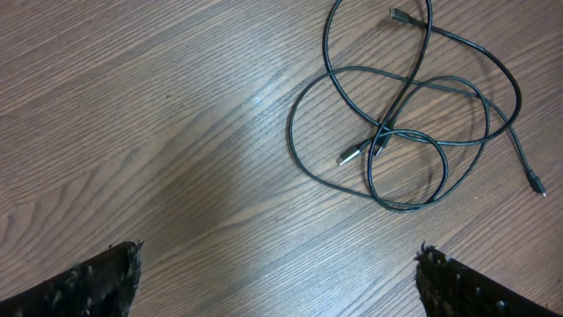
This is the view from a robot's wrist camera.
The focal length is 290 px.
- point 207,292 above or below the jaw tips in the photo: below
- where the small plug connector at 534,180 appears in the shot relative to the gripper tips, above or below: above
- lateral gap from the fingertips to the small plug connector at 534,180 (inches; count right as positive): 13.0
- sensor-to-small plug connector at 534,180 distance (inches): 14.5
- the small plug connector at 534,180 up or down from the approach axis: down
